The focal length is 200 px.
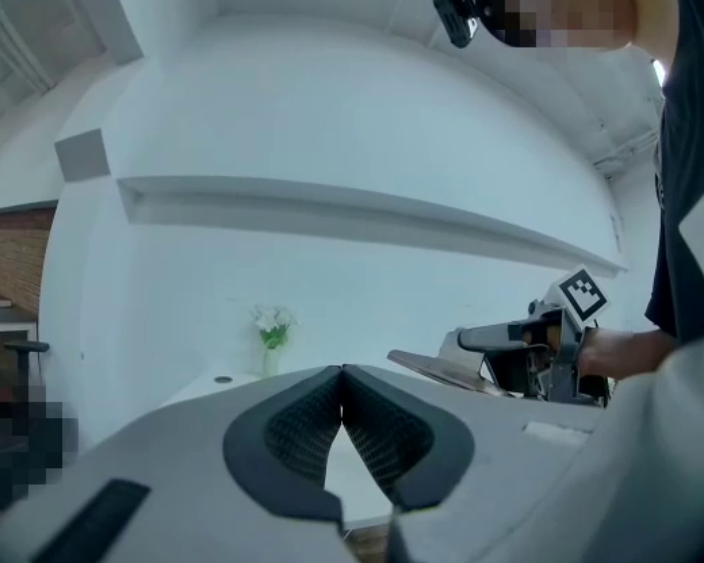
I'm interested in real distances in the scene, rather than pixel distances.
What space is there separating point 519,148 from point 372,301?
60.54 inches

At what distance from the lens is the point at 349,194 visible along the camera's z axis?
0.78 metres

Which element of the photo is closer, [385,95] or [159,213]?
[159,213]

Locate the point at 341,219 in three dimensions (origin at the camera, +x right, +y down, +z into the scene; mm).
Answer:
(-45, -275, 881)

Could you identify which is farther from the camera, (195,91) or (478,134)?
(478,134)

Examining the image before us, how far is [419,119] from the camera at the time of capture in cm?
85.3

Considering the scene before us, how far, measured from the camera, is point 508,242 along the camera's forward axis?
1.11 m

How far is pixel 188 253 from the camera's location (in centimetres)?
72.3

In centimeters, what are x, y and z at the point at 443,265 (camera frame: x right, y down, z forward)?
(45.9, -7.2, 97.9)

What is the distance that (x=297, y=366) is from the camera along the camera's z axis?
79.3 cm

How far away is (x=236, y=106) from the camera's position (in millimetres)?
644

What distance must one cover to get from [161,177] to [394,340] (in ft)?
3.98

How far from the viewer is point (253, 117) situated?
0.66 meters

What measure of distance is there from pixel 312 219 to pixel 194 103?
0.84 meters

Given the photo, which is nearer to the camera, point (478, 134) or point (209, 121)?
point (209, 121)

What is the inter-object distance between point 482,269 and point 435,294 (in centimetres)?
36.1

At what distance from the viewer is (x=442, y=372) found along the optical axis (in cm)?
26.5

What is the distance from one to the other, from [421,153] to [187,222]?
1.12 m

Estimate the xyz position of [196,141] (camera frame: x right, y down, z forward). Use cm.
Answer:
(-64.5, -56.9, 60.0)

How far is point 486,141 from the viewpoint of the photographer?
96.6 centimetres

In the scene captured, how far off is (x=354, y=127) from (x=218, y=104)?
25.58 inches
